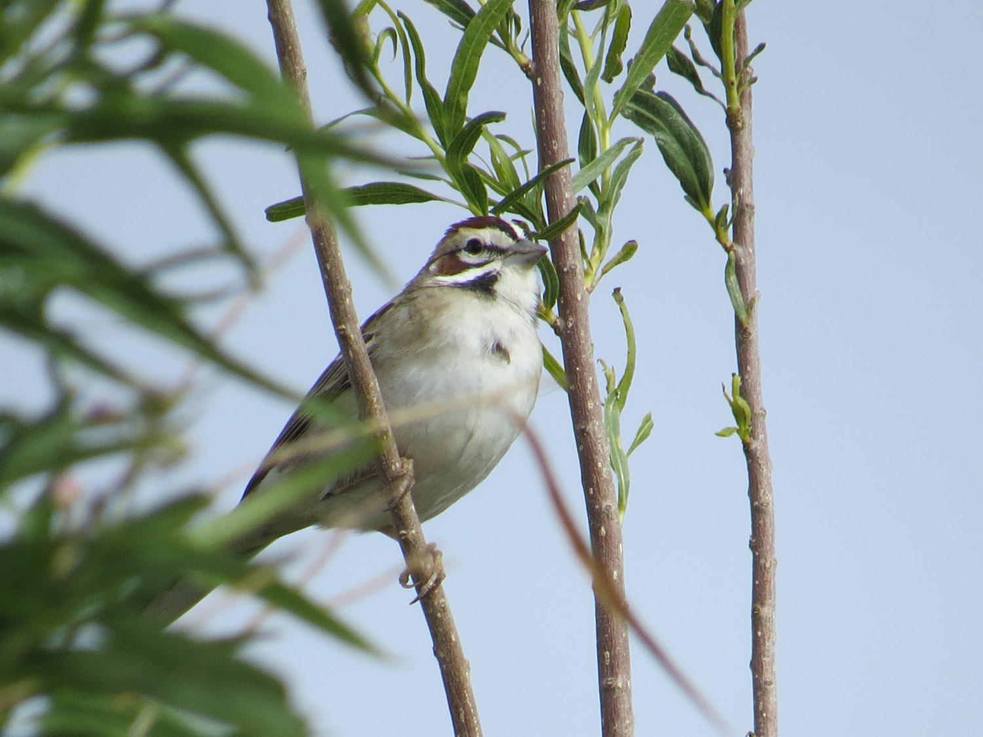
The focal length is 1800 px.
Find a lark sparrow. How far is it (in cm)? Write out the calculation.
Position in the image: (423, 369)
Opposite edges: (172, 617), (544, 249)
Size in the image = sqrt((544 - 172)^2 + (617 - 249)^2) = 523 px
True size: about 14.5 cm
Distance from the camera = focal length * true size / size in the image = 1800 * 14.5 / 523 = 49.9 cm
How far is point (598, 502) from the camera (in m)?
0.354
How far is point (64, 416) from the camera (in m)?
0.208
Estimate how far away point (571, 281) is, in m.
0.369
